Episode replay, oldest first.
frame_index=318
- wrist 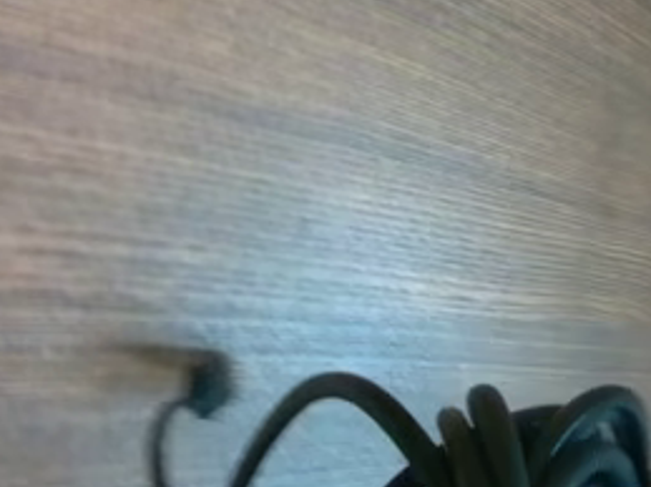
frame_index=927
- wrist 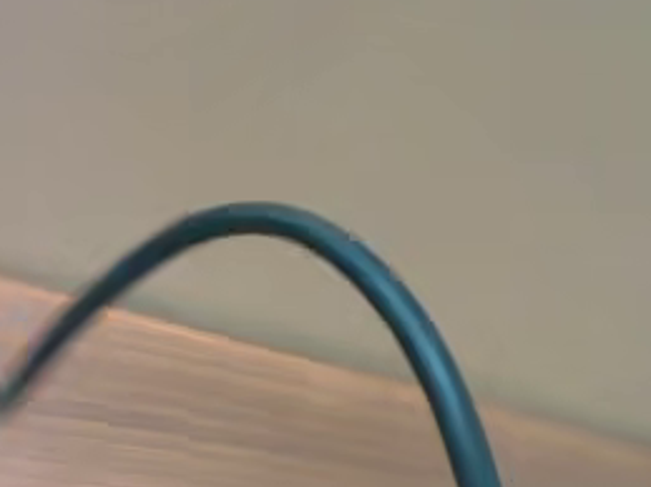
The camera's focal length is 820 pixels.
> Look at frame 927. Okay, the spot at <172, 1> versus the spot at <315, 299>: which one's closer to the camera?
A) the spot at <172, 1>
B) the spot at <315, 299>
A) the spot at <172, 1>
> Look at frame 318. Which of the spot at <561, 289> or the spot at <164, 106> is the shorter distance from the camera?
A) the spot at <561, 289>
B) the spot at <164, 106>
B) the spot at <164, 106>
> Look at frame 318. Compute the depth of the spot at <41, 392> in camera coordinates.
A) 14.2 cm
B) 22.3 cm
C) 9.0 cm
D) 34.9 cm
B) 22.3 cm
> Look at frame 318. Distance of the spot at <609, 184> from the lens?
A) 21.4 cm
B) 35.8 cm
B) 35.8 cm
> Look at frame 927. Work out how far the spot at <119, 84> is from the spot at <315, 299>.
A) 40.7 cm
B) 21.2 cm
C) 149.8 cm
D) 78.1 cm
B) 21.2 cm
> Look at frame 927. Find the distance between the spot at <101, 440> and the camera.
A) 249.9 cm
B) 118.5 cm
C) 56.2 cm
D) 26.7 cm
C) 56.2 cm
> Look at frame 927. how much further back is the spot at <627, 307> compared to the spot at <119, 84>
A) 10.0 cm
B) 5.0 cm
A) 10.0 cm
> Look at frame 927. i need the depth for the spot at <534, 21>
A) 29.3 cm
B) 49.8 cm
B) 49.8 cm
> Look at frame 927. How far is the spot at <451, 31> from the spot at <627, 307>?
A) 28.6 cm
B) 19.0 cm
A) 28.6 cm
